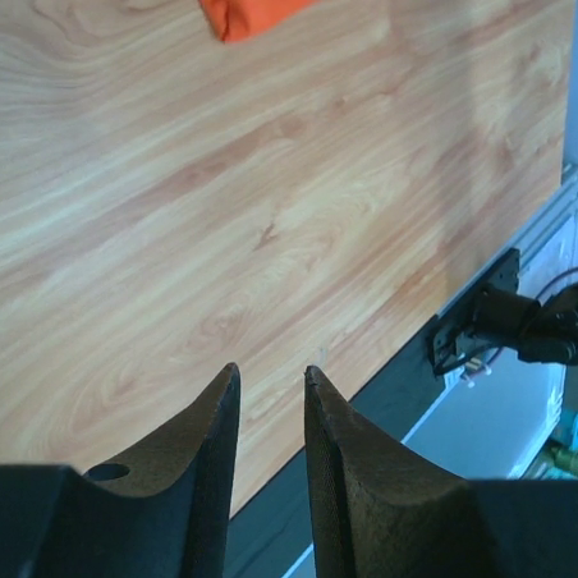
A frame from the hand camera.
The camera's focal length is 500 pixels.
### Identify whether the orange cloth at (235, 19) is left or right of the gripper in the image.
left

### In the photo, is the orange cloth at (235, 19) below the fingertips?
no

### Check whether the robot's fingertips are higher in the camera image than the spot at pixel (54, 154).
no

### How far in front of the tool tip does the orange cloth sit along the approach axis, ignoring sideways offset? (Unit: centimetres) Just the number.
22.5

